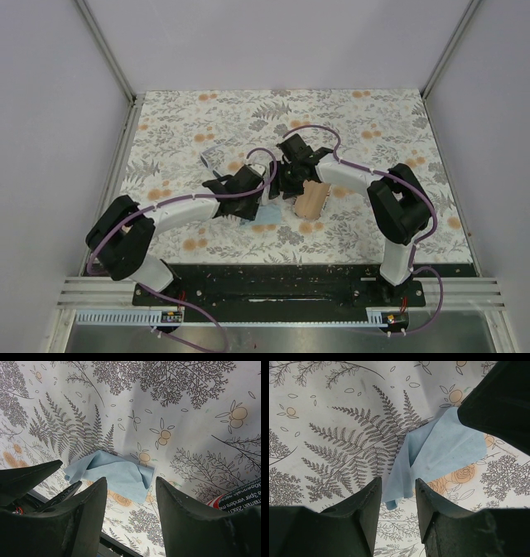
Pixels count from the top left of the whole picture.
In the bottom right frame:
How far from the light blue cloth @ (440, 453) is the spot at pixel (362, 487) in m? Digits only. 0.093
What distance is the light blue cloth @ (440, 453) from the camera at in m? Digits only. 0.165
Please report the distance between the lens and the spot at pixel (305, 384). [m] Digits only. 0.140
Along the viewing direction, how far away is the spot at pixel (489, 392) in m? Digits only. 0.076
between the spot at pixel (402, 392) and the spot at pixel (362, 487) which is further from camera spot at pixel (362, 487)
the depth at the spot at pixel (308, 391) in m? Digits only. 0.142
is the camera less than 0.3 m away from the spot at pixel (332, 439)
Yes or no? Yes
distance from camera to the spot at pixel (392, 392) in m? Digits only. 0.147
